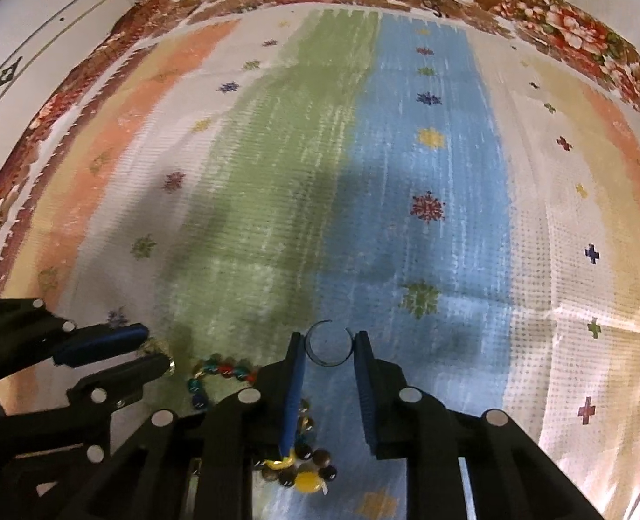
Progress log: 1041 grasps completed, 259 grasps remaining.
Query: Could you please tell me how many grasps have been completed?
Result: According to the log, 1041 grasps have been completed.
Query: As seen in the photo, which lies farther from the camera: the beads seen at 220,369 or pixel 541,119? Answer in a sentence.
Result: Between the beads seen at 220,369 and pixel 541,119, the greater distance from the camera belongs to pixel 541,119.
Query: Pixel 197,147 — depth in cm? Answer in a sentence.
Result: Looking through the camera, pixel 197,147 is about 21.2 centimetres away.
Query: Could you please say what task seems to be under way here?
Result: The gripper seems to be picking up or moving a thin ring-shaped item over the cloth.
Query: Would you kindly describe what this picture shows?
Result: Black gripper jaws hold a thin ring-shaped item above a striped, embroidered cloth, with a string of colourful beads lying nearby.
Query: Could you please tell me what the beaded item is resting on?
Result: The beaded item is resting on a striped cloth.
